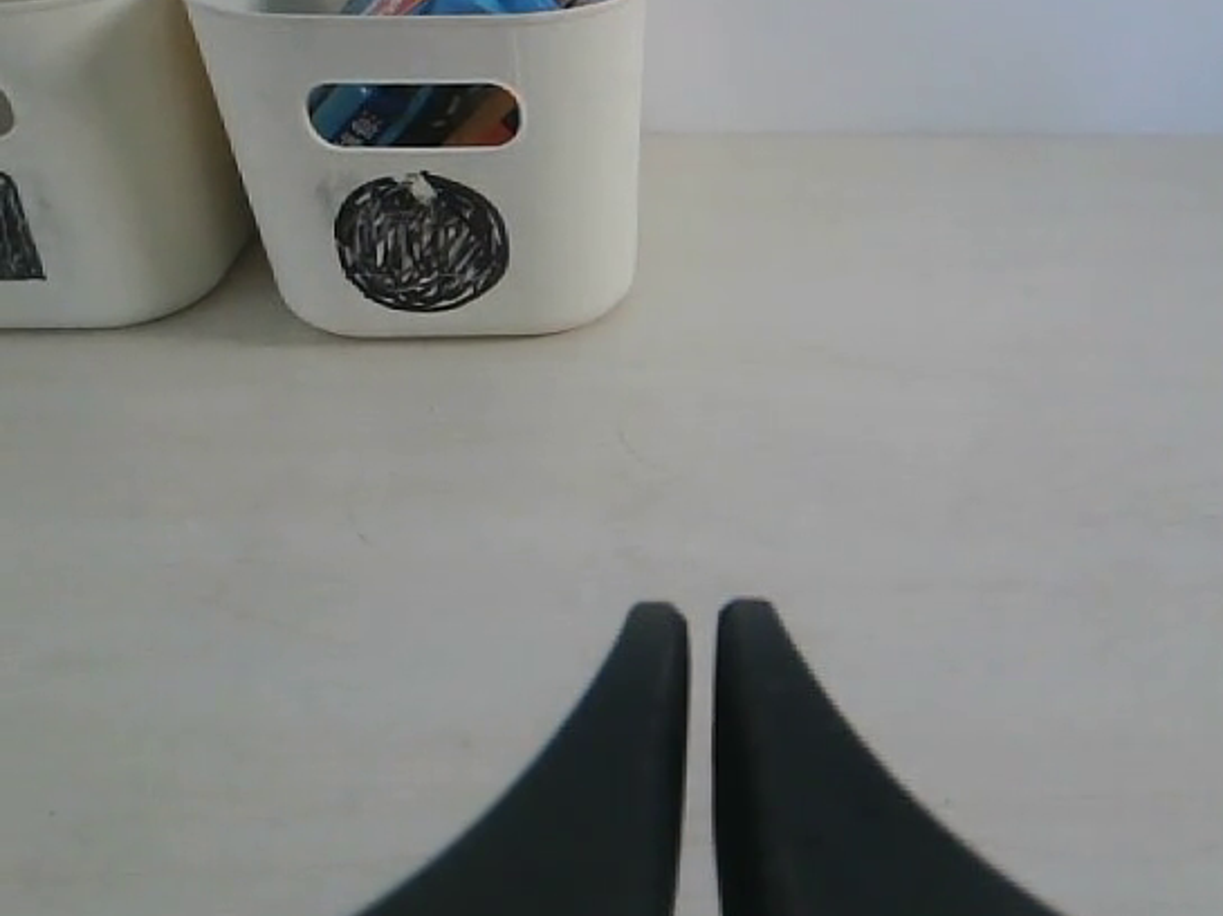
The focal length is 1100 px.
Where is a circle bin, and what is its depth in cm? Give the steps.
Pixel: (546, 205)
Endpoints: (223, 113), (640, 113)
Apparent size = 640 - 223 = 417 px
Physical size ≈ 15.7 cm
Depth = focal length * physical size / apparent size = 1100 * 15.7 / 417 = 41.4 cm
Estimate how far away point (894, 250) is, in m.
0.552
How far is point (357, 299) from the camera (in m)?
0.457
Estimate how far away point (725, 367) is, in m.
0.465
